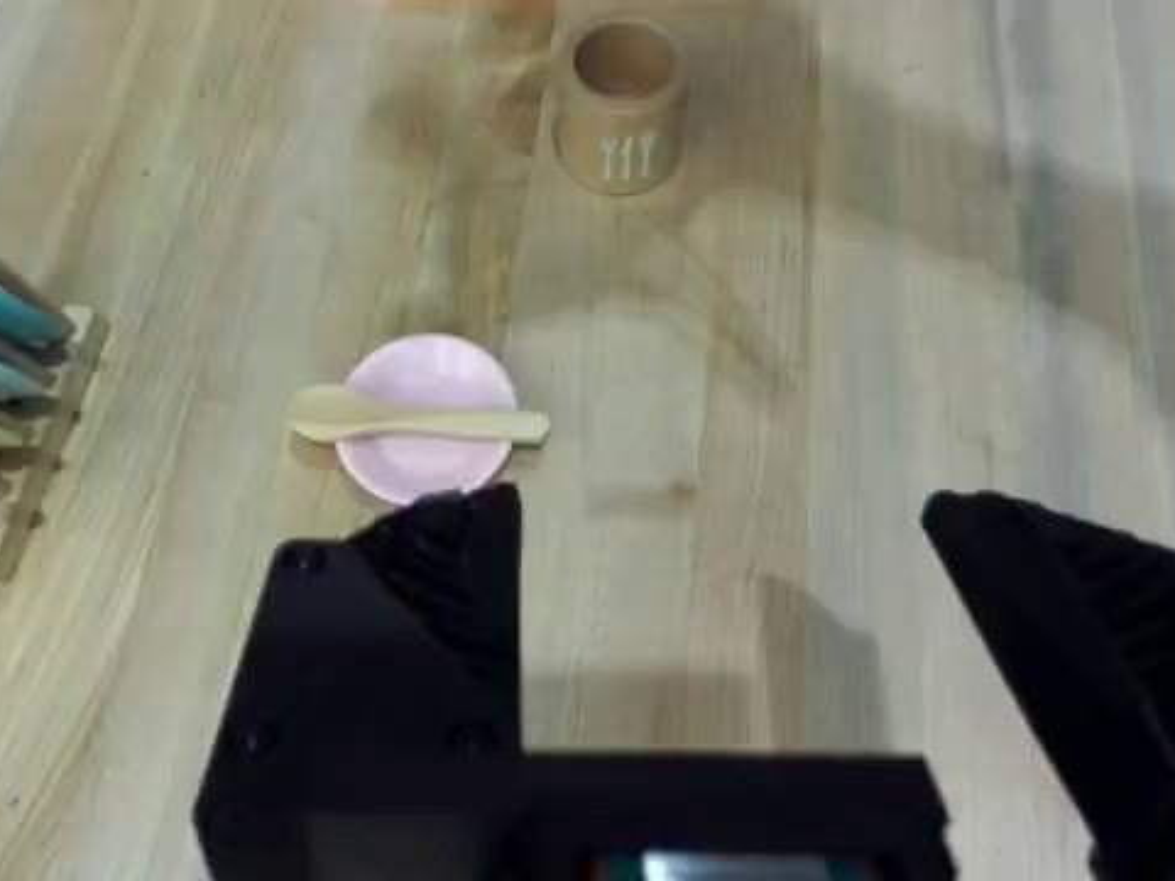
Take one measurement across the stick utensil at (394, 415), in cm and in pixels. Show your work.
Actual span ≈ 10.9 cm
Opposite edges: (290, 414), (547, 417)
Span in pixels = √((547 - 290)² + (417 - 414)²) = 257 px
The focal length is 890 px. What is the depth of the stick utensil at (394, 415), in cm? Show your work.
Depth = focal length × actual span / span in pixels = 890 × 10.9 / 257 = 37.7 cm
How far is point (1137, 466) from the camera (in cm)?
37.2
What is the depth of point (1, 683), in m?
0.36
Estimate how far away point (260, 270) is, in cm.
42.6
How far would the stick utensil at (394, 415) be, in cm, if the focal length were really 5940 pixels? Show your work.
Depth = focal length × actual span / span in pixels = 5940 × 10.9 / 257 = 251.9 cm
